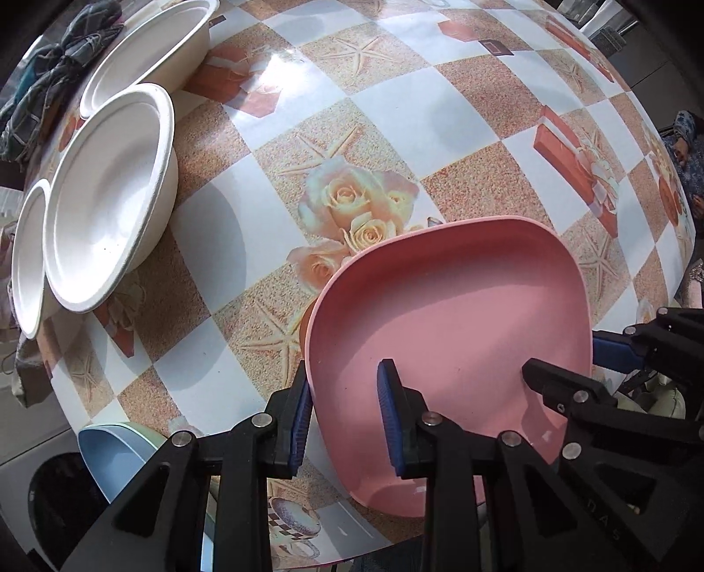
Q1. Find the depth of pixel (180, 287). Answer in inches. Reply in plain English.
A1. The picture puts pixel (180, 287) at a depth of 6.2 inches.

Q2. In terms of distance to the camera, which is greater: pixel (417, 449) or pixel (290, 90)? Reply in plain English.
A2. Of pixel (417, 449) and pixel (290, 90), the one sitting further away is pixel (290, 90).

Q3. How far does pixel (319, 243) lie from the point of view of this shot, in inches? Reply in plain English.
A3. The estimated depth of pixel (319, 243) from the camera is 6.0 inches.

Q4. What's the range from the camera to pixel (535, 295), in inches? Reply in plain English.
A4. The estimated depth of pixel (535, 295) from the camera is 5.2 inches.

